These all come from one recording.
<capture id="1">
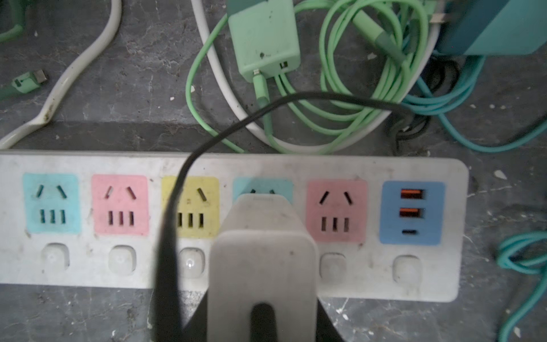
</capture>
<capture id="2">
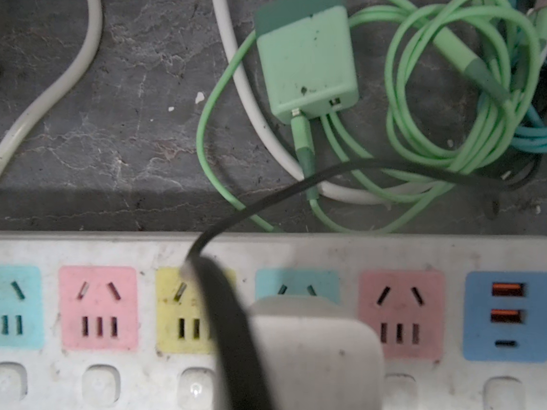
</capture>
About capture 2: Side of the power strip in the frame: left.
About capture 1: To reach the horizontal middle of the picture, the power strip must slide left.
